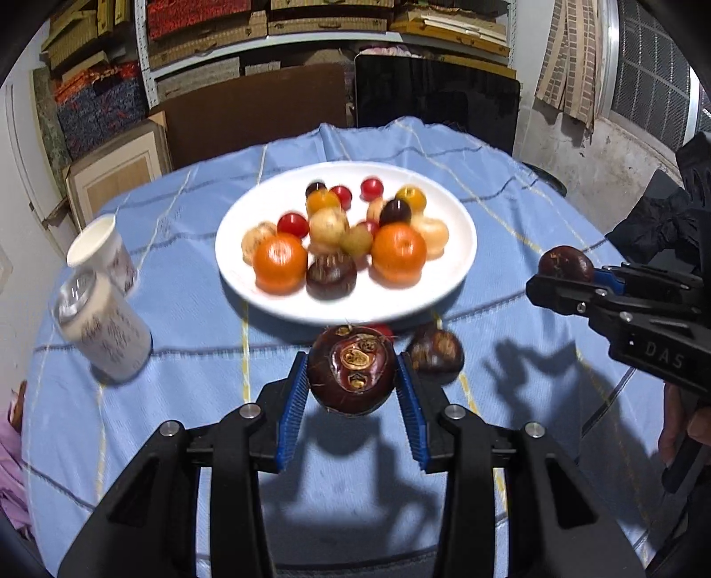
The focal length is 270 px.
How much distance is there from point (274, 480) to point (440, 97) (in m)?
2.406

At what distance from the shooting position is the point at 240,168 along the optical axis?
42.8 cm

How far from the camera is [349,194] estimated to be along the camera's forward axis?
0.974 ft

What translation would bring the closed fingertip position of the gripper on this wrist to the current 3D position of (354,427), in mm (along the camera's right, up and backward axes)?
(2, -53, -35)

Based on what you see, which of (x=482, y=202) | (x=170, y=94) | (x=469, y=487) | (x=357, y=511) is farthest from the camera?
(x=170, y=94)

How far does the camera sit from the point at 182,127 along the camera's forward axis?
2.838 feet

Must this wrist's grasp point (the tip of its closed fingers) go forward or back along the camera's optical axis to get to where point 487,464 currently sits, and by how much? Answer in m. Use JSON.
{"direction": "back", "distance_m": 0.078}

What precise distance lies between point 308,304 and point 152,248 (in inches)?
9.82

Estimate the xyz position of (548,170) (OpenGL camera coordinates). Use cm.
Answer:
(117.2, 73.3, -119.3)

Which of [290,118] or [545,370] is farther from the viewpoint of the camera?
[290,118]

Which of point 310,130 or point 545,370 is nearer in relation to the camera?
point 545,370

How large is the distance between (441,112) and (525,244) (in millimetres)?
2139

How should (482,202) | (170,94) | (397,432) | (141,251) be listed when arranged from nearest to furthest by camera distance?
(397,432) < (141,251) < (482,202) < (170,94)

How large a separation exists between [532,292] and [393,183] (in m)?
0.248

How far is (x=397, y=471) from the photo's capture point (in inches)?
5.70

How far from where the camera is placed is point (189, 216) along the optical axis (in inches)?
13.12

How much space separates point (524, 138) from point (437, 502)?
1862 mm

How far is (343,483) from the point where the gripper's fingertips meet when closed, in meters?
0.085

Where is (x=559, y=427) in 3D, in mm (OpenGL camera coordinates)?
(162, -105, -148)

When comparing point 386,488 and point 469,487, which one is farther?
point 386,488

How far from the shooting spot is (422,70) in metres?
1.736

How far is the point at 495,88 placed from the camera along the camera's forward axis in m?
1.148

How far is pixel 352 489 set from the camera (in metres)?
0.138

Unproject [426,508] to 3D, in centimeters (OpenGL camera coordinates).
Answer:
(4.7, -13.4, -12.7)

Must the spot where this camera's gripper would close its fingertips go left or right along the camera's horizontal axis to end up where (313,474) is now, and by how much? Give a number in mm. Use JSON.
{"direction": "left", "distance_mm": 23}

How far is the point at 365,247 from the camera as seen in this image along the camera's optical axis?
225 mm

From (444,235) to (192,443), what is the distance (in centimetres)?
24.2
